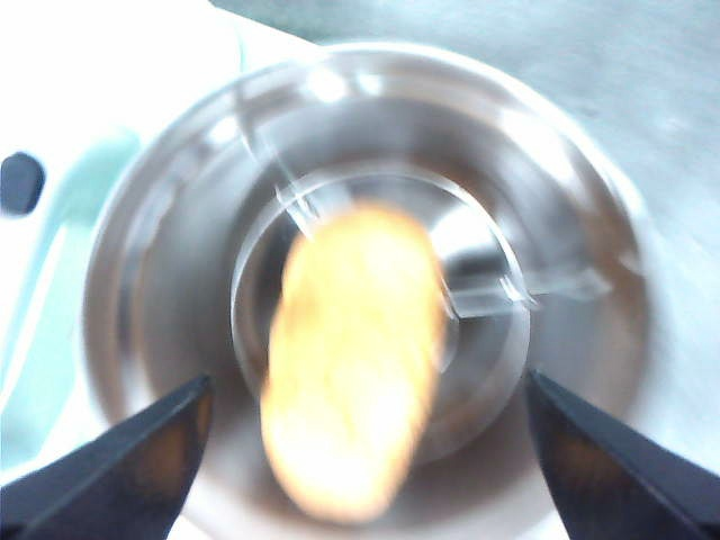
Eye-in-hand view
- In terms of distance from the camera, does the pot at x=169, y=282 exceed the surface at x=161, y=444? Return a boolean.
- true
